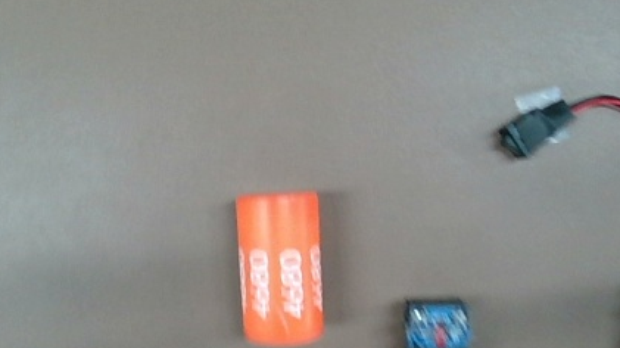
### What does the orange cylinder at (277, 223) measure across?
4.4 cm.

